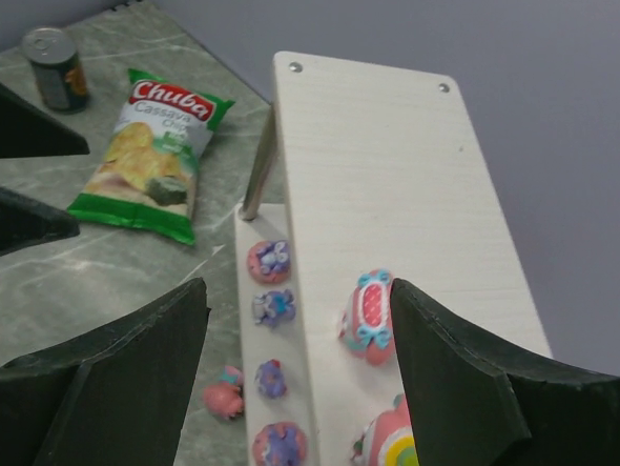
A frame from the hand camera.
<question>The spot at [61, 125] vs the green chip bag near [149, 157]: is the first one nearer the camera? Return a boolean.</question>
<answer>True</answer>
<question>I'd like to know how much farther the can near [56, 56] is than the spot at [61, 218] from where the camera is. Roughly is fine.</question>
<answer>15 inches</answer>
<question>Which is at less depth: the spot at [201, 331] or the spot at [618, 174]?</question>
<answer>The spot at [201, 331]</answer>
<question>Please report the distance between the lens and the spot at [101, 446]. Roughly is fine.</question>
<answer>3 inches</answer>
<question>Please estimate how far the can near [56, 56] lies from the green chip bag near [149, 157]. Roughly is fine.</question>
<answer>8 inches</answer>
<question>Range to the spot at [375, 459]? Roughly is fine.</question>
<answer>8 inches</answer>
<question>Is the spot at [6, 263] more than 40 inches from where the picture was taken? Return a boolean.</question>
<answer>False</answer>
